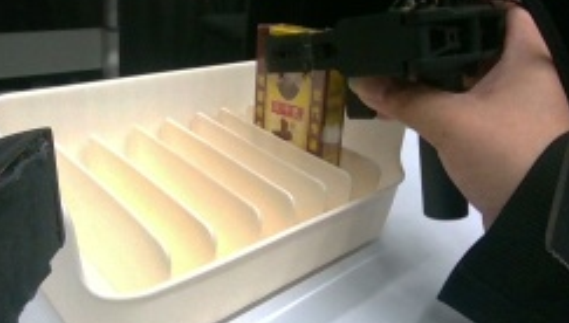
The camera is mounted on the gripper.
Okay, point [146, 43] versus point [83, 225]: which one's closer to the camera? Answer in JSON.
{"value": "point [83, 225]"}

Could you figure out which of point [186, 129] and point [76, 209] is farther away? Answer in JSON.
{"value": "point [186, 129]"}

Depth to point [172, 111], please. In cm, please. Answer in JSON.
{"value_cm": 34.8}

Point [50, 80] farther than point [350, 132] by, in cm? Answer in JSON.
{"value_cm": 173.9}

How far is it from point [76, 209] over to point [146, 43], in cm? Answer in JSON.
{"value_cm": 228.9}

